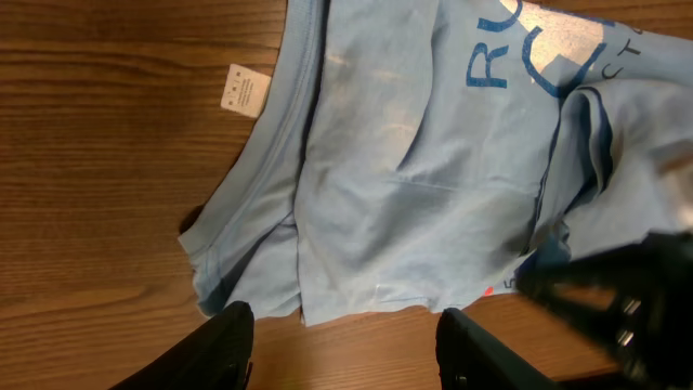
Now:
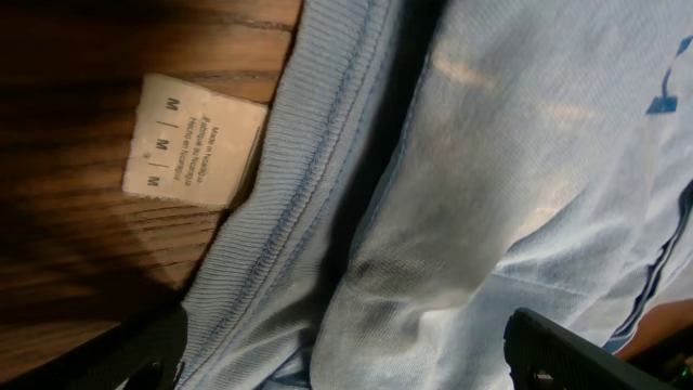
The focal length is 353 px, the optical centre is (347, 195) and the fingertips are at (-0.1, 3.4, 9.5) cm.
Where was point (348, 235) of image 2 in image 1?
[306, 136]
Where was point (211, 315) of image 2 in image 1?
[248, 174]
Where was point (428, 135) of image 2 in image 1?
[328, 84]
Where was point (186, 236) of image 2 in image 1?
[240, 130]
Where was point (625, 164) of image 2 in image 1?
[460, 111]
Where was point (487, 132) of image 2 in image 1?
[351, 83]
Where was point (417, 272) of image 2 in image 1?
[334, 150]
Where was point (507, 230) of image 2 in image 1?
[368, 128]
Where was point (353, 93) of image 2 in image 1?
[303, 72]
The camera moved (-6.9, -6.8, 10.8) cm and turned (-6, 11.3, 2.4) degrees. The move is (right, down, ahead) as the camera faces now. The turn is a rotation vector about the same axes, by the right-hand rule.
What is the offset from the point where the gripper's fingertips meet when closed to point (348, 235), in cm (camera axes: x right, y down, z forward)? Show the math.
In image 1: (306, 136)
Lens distortion: small
With the camera's turn undone = (306, 136) rotated by (6, -11.3, -2.4) degrees = (227, 97)
Shift in y = 97 - 235 = -138 px
Pixels from centre = 97 - 195 = -98 px
Depth = (focal length · move down - pixels from centre · move ahead) / shift = (353 · (-6.8) - (-98) · 10.8) / (-138) = (-2400.4 - (-1058.4)) / (-138) = -1342 / (-138) = 9.7 cm
Right of the camera = (x - centre x) · depth / focal length = (348 - 347) · 9.7 / 353 = 0.0 cm
Down from the camera = (y - centre y) · depth / focal length = (235 - 195) · 9.7 / 353 = 1.1 cm
Offset = (right, down, depth) - fingertips = (0.0, 1.1, 9.7) - (-0.1, 3.4, 9.5) = (0.1, -2.3, 0.2) cm
Between the fingers? no
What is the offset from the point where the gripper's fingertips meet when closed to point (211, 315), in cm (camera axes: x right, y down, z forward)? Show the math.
In image 1: (248, 174)
Lens distortion: small
With the camera's turn undone = (248, 174) rotated by (6, -11.3, -2.4) degrees = (164, 139)
Shift in y = 139 - 315 = -176 px
Pixels from centre = 139 - 195 = -56 px
Depth = (focal length · move down - pixels from centre · move ahead) / shift = (353 · (-6.8) - (-56) · 10.8) / (-176) = (-2400.4 - (-604.8)) / (-176) = -1795.6 / (-176) = 10.2 cm
Right of the camera = (x - centre x) · depth / focal length = (211 - 347) · 10.2 / 353 = -3.9 cm
Down from the camera = (y - centre y) · depth / focal length = (315 - 195) · 10.2 / 353 = 3.5 cm
Offset = (right, down, depth) - fingertips = (-3.9, 3.5, 10.2) - (-0.1, 3.4, 9.5) = (-3.8, 0.1, 0.7) cm
Between the fingers? maybe
